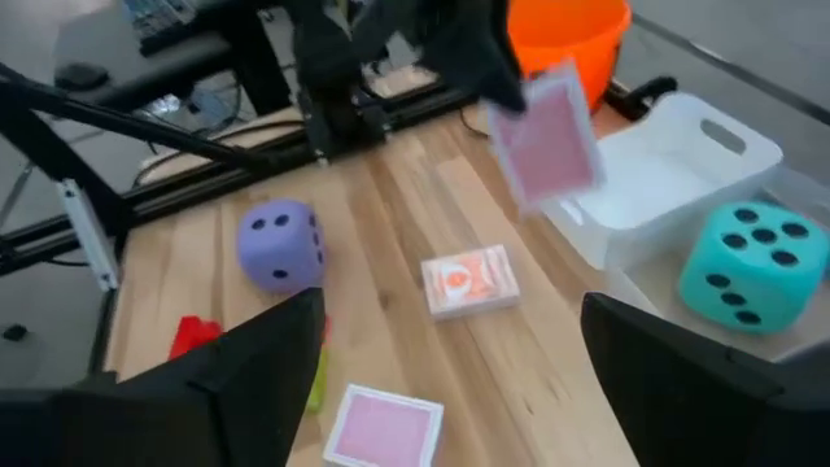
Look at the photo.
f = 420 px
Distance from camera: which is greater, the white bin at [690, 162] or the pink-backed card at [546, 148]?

white bin

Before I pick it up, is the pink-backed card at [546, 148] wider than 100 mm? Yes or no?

No

